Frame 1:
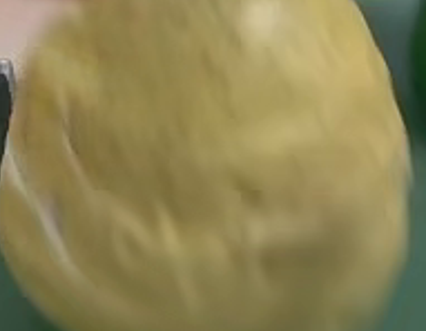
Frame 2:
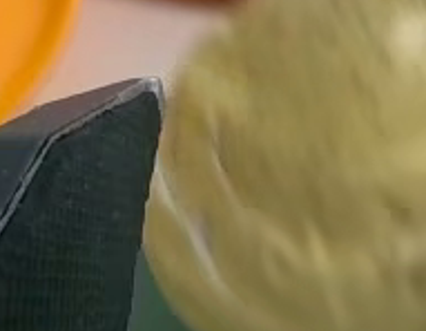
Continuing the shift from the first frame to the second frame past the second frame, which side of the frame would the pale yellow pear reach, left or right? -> right
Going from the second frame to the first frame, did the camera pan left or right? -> right
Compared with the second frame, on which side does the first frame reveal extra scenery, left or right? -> right
